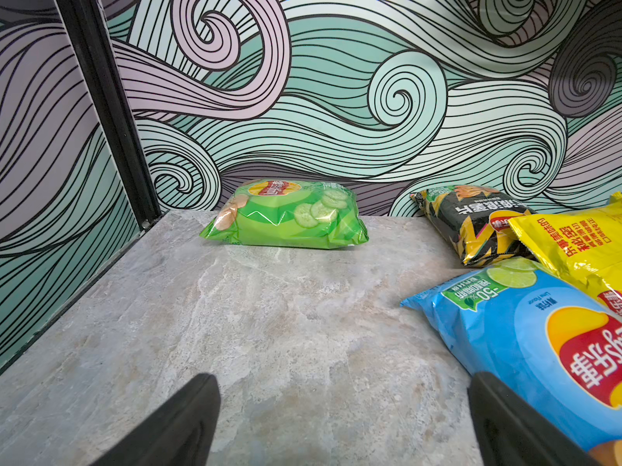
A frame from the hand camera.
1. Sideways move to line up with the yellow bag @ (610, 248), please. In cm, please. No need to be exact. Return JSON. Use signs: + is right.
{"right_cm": 30}
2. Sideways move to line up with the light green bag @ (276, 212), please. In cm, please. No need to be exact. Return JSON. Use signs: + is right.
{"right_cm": -9}
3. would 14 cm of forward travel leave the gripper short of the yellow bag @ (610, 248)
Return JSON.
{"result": true}
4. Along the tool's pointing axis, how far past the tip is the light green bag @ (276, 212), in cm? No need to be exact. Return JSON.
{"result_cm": 26}
